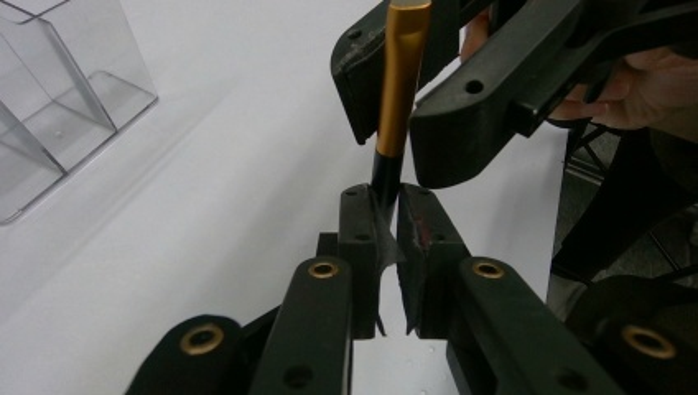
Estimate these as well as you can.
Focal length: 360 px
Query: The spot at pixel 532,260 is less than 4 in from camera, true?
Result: no
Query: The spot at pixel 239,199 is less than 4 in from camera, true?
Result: no
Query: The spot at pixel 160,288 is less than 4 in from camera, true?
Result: no
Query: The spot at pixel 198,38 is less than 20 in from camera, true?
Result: yes
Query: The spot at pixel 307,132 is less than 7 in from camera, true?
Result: no
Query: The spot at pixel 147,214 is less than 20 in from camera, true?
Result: yes
